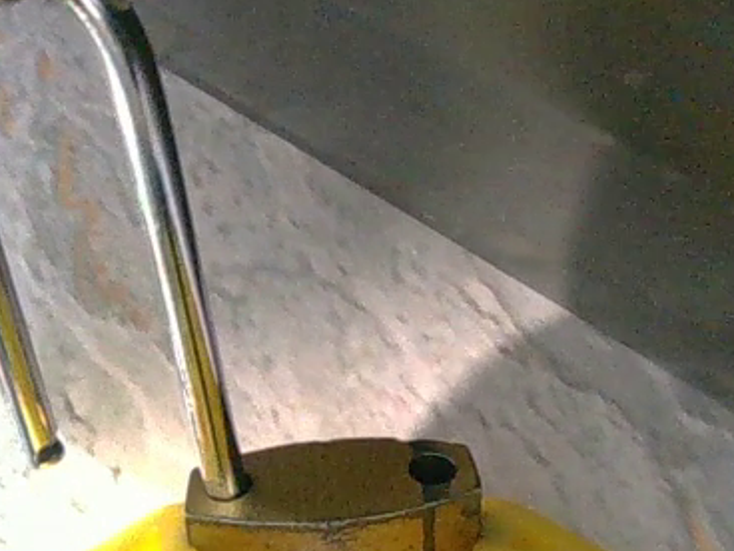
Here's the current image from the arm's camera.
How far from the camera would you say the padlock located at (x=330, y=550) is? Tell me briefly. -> That's 3.0 inches.
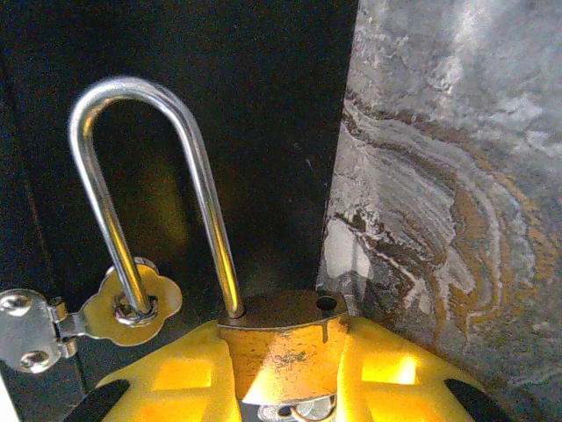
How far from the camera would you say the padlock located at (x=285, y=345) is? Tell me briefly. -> That's 3.1 inches.
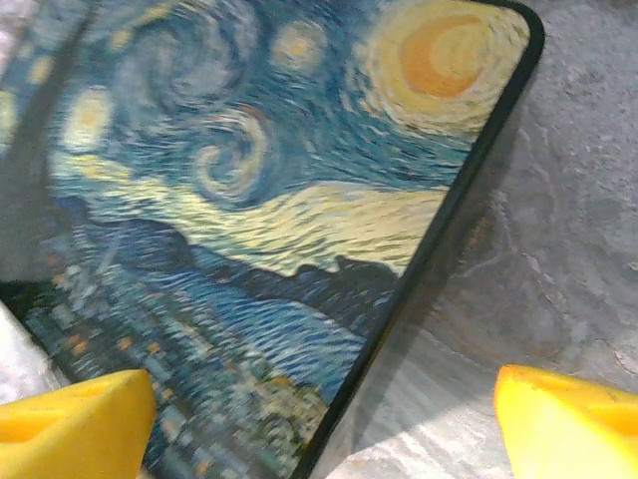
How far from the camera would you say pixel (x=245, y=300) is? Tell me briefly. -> That's 4.7 inches.
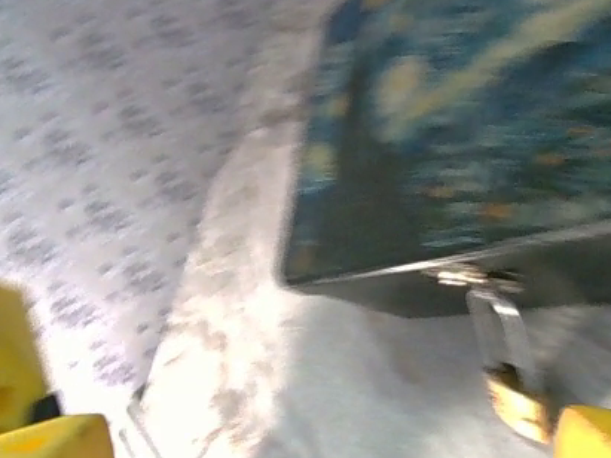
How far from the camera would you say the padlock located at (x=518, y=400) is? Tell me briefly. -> That's 9.3 inches.
